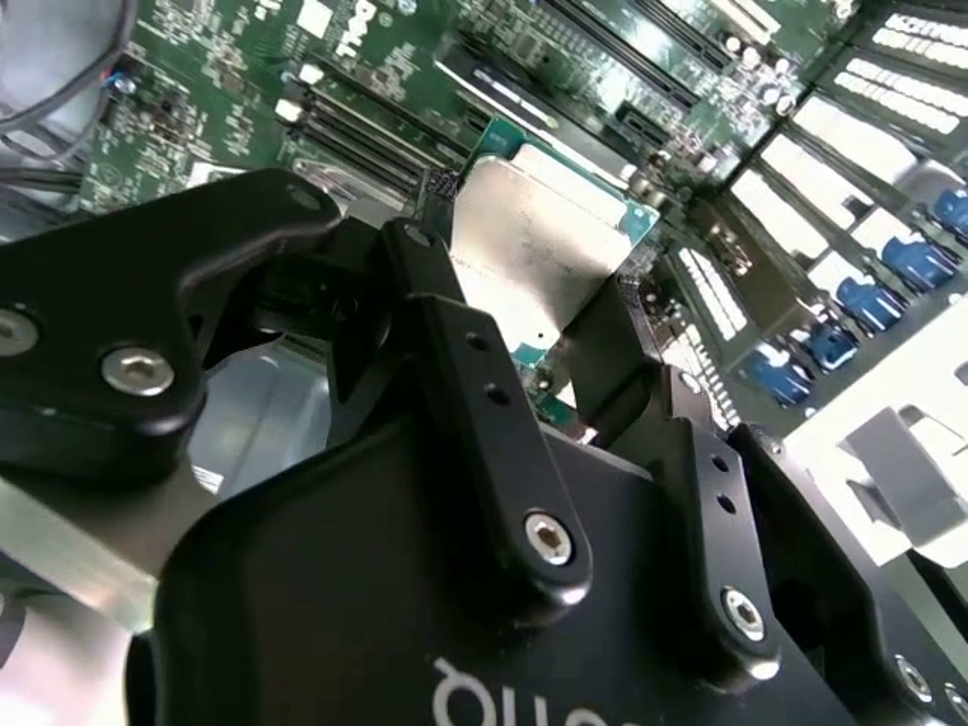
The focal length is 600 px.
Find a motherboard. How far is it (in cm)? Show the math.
Position in the image: (354, 94)
Opposite edges: (108, 106), (794, 106)
Apparent size = 794 − 108 = 686 px
Real size ≈ 33.5 cm
Depth = focal length × real size / apparent size = 600 × 33.5 / 686 = 29.3 cm
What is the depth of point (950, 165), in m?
0.199
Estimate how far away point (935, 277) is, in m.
0.202
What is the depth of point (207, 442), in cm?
30.8
